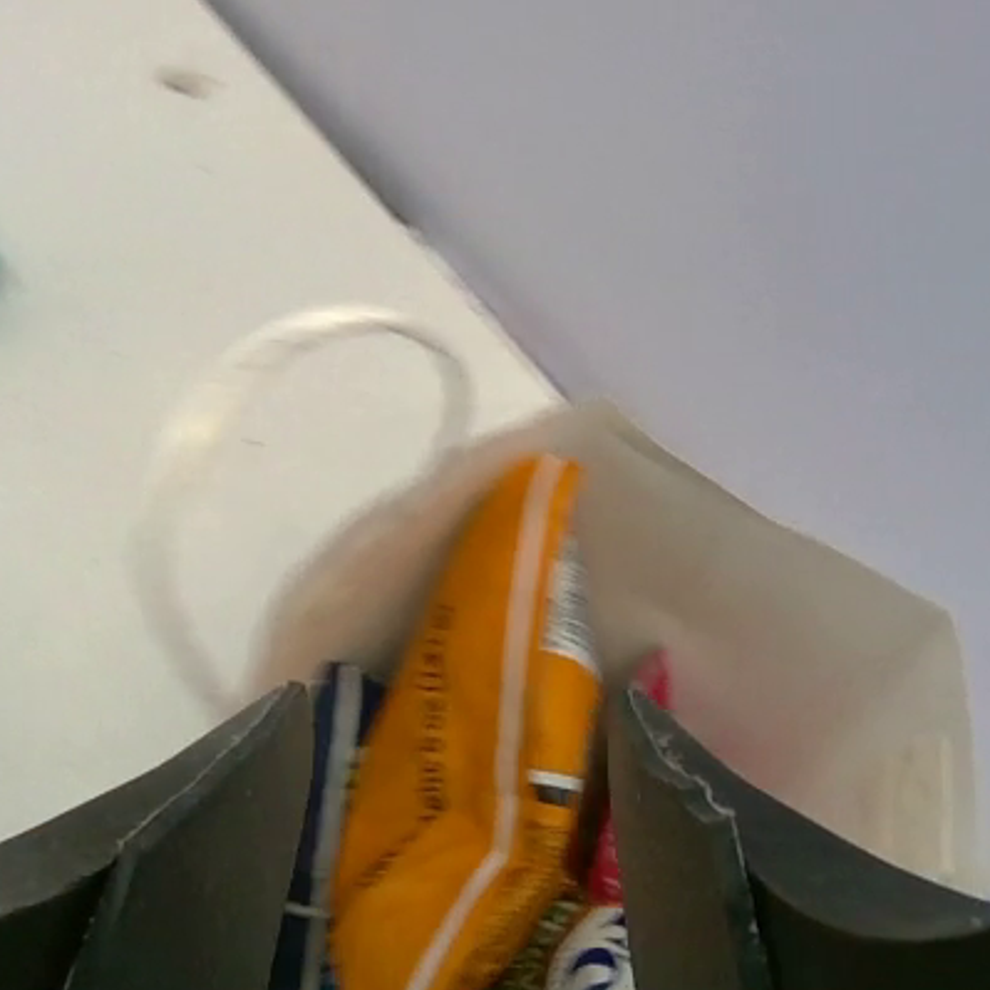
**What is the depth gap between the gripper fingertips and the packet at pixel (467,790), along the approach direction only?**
about 0.047 metres

